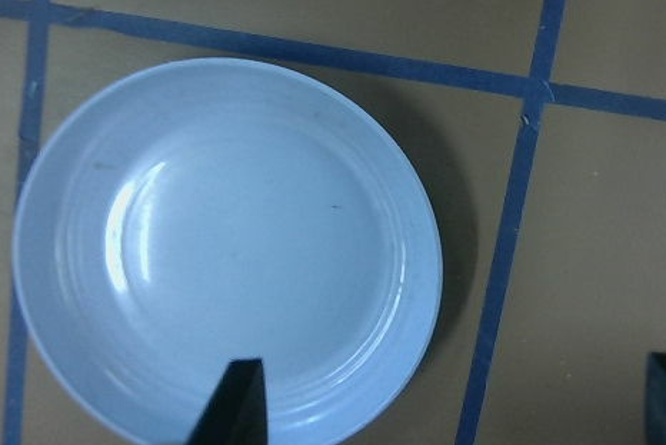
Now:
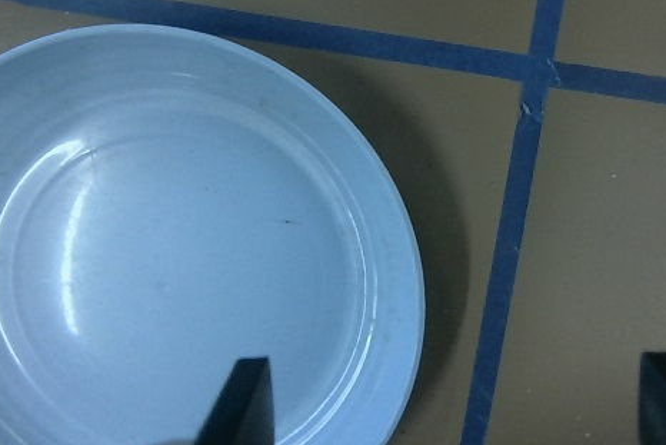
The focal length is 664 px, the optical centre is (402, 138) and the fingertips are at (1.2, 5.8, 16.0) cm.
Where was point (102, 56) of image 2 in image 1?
[193, 80]
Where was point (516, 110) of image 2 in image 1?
[518, 121]
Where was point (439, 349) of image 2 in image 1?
[453, 306]
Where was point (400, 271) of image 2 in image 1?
[423, 246]
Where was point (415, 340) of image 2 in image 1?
[434, 299]
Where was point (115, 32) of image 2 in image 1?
[206, 64]
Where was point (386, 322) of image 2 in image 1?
[411, 286]
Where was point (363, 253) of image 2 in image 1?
[394, 232]
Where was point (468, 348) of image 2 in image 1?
[476, 305]
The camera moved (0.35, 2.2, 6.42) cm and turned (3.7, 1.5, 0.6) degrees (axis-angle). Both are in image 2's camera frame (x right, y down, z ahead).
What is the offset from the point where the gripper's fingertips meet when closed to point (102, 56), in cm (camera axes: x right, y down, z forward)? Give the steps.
In image 1: (193, 80)
Lens distortion: small
Without the rotation = (193, 80) rotated by (-3.7, -1.5, -0.6) degrees = (174, 125)
Shift in x = 174 - 102 = 72 px
Pixels from centre = 174 - 402 = -228 px
Depth = (focal length × move right - pixels from centre × move ahead) / shift = (664 × 0.35 - (-228) × 6.42) / 72 = (232.4 - (-1463.76)) / 72 = 1696.16 / 72 = 23.6 cm
Right of the camera = (x - centre x) × depth / focal length = (102 - 402) × 23.6 / 664 = -10.7 cm
Down from the camera = (y - centre y) × depth / focal length = (56 - 138) × 23.6 / 664 = -2.9 cm
From the fingertips = (right, down, depth) - fingertips = (-10.7, -2.9, 23.6) - (1.2, 5.8, 16.0) = (-11.9, -8.7, 7.6) cm
Would closing now pinch that exact spot? no
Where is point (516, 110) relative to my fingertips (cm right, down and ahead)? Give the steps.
In image 1: (518, 121)
Lens distortion: small
Without the rotation = (518, 121) rotated by (-3.7, -1.5, -0.6) degrees = (500, 163)
Shift in y = 163 - 110 = 53 px
Pixels from centre = 163 - 138 = 25 px
Depth = (focal length × move down - pixels from centre × move ahead) / shift = (664 × 2.2 - 25 × 6.42) / 53 = (1460.8 - 160.5) / 53 = 1300.3 / 53 = 24.5 cm
Right of the camera = (x - centre x) × depth / focal length = (516 - 402) × 24.5 / 664 = 4.2 cm
Down from the camera = (y - centre y) × depth / focal length = (110 - 138) × 24.5 / 664 = -1.0 cm
From the fingertips = (right, down, depth) - fingertips = (4.2, -1.0, 24.5) - (1.2, 5.8, 16.0) = (3.0, -6.8, 8.5) cm
Would closing now pinch that exact spot? no
